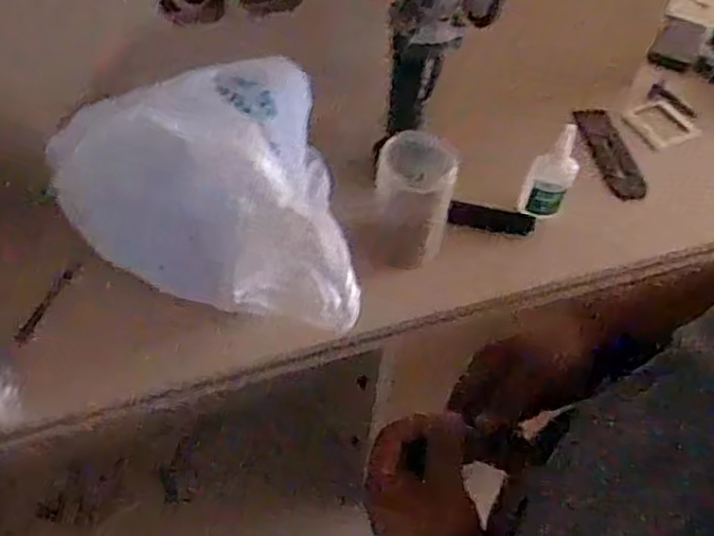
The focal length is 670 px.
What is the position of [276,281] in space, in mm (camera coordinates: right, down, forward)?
(-78, 13, 645)

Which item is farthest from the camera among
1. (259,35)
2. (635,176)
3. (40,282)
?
(635,176)

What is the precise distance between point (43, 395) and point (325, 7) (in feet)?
1.789

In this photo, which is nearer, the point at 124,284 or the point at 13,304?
the point at 13,304

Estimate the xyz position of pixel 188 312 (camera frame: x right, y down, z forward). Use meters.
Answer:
(-0.198, 0.052, 0.786)

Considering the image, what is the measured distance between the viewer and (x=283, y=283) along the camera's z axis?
653 mm

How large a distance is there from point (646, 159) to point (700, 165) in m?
0.084

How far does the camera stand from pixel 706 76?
1.104 meters

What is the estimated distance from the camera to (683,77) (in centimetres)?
110.1

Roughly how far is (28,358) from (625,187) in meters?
0.791

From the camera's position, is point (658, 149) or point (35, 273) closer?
point (35, 273)

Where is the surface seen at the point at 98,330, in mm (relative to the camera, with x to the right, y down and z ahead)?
(-286, 69, 740)

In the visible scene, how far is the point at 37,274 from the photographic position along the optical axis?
0.719 metres

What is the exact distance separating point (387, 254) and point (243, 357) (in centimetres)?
20.8

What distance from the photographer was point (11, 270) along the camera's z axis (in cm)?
70.2

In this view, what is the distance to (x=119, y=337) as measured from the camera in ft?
2.457

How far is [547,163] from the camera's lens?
0.846 m

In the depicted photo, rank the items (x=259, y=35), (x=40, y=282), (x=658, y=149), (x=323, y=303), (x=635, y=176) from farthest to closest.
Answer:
(x=658, y=149) → (x=635, y=176) → (x=259, y=35) → (x=40, y=282) → (x=323, y=303)

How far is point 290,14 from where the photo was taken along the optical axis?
800mm

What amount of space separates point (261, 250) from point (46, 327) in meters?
0.255

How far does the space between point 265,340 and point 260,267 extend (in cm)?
16.4

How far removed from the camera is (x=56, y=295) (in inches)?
28.61

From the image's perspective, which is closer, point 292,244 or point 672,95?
point 292,244
